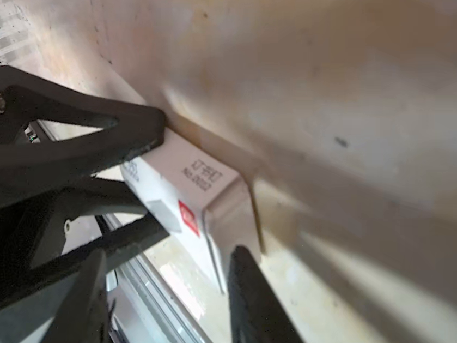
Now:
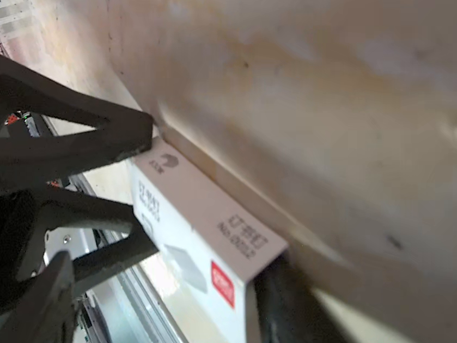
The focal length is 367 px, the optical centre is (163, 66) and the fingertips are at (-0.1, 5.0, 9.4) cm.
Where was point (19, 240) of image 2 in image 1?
[34, 230]
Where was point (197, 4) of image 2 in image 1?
out of view
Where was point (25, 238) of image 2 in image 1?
[41, 228]
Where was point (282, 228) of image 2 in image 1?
[251, 169]
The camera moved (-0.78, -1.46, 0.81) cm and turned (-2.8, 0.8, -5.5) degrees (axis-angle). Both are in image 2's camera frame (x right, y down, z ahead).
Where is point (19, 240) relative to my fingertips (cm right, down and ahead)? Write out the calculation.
In image 1: (34, 230)
Lens distortion: small
With the camera's turn undone = (34, 230) rotated by (2.8, -0.8, 5.5) degrees = (17, 197)
Parallax in y = 197 - 240 = -43 px
Pixels from centre = 197 - 66 = 131 px
Depth = (focal length * move down - pixels from centre * move ahead) / parallax = (367 * (-1.46) - 131 * 0.81) / (-43) = (-535.82 - 106.11) / (-43) = -641.93 / (-43) = 14.9 cm
Right of the camera: about -5.9 cm
Down from the camera: about 6.6 cm
From the fingertips = (right, down, depth) - fingertips = (-5.9, 6.6, 14.9) - (-0.1, 5.0, 9.4) = (-5.8, 1.6, 5.5) cm
Is that point where the fingertips would close? no
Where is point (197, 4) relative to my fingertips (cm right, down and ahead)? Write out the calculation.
In image 1: out of view, so can't triangulate
Depth: about 8.8 cm
Right of the camera = (x - centre x) * depth / focal length = (197 - 163) * 8.8 / 367 = 0.8 cm
Down from the camera = (y - centre y) * depth / focal length = (4 - 66) * 8.8 / 367 = -1.5 cm
From the fingertips = (right, down, depth) - fingertips = (0.8, -1.5, 8.8) - (-0.1, 5.0, 9.4) = (0.9, -6.5, -0.6) cm
Is that point where the fingertips would close? no
